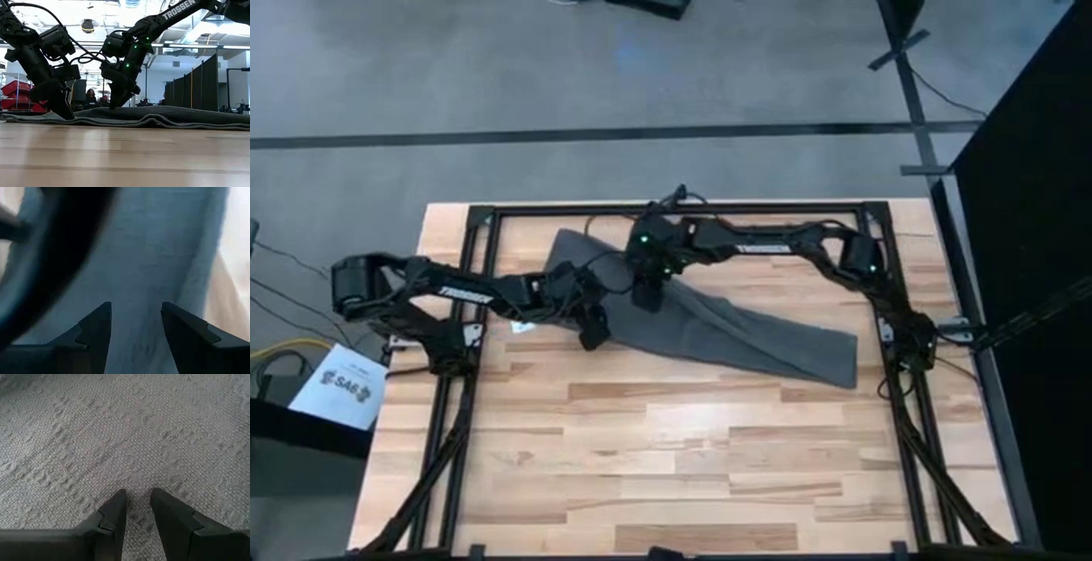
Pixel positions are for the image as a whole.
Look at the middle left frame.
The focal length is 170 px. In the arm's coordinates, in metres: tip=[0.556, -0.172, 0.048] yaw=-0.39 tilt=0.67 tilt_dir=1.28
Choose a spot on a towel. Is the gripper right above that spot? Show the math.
Towel: at (165, 254)
Going straight down, the gripper lands at: (138, 317)
Offset right in the picture ≈ 0.029 m
Offset up in the picture ≈ 0.059 m
Picture right, in the arm's axes = (cos(yaw), sin(yaw)) = (cos(-0.39), sin(-0.39)) = (0.925, -0.380)
Picture up, in the arm's axes = (-sin(yaw), cos(yaw)) = (0.380, 0.925)
Move = offset right · picture right + offset up · picture up = 0.029 · (0.925, -0.380) + 0.059 · (0.380, 0.925) = (0.049, 0.044) m
Goal = tip + move = (0.556, -0.172) + (0.049, 0.044) = (0.605, -0.128) m
Length of the move = √(0.049² + 0.044²) = 0.066 m
Lined up (within 0.02 m)? 0.066 ≥ 0.02, so no
